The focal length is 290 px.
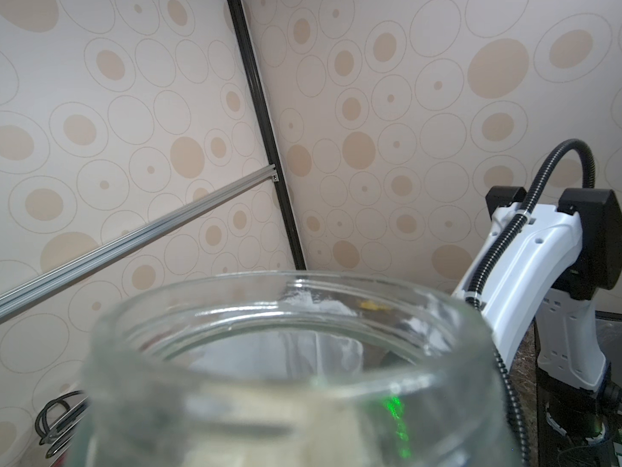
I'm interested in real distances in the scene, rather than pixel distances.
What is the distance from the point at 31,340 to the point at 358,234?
2.810 feet

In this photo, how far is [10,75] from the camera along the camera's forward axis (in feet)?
1.566

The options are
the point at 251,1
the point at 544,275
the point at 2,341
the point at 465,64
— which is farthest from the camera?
the point at 251,1

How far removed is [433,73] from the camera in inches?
26.90

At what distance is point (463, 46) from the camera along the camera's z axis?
63.6 centimetres

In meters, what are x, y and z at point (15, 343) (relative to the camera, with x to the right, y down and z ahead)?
(-0.554, 0.193, 0.499)

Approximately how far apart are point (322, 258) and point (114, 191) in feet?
2.354

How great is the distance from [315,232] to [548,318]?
75.4 centimetres

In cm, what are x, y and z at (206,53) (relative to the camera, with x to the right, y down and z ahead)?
(-31.2, -49.6, 81.0)

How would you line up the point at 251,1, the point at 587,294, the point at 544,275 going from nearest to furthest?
the point at 544,275 → the point at 587,294 → the point at 251,1

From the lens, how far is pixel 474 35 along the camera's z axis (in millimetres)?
619

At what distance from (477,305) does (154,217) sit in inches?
27.83

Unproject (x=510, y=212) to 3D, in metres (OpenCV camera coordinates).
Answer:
(0.197, -0.020, 0.301)

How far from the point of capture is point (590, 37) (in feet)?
1.782

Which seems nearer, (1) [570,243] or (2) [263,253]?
(1) [570,243]

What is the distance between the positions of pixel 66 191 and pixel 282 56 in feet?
2.225

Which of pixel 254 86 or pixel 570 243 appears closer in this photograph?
pixel 570 243

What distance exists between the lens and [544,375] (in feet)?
1.551

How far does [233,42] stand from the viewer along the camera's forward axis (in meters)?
0.886

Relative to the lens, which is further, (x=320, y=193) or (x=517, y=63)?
(x=320, y=193)

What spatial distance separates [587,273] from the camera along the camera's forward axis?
0.312 metres

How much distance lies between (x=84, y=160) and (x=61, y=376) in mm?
425

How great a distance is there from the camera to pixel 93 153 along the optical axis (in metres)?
0.588
